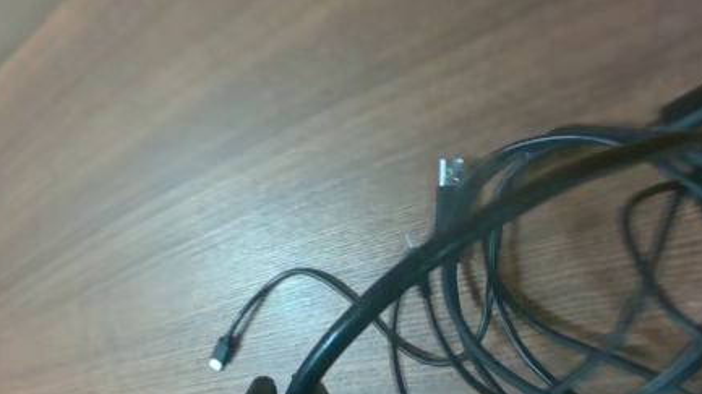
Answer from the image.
Q1. Find the depth of the surface at [119, 370].
Options: 183 mm | 383 mm | 264 mm
A1. 383 mm

Q2. Find the depth of the surface at [693, 284].
Options: 353 mm | 77 mm | 128 mm | 212 mm
A2. 212 mm

Q3. Find the depth of the surface at [67, 158].
Options: 266 mm | 448 mm | 94 mm | 158 mm
A3. 448 mm

Q4. Find the depth of the surface at [28, 36].
Options: 113 mm | 307 mm | 506 mm | 186 mm
A4. 506 mm

Q5. Find the depth of the surface at [169, 67].
Options: 256 mm | 385 mm | 171 mm
A5. 385 mm

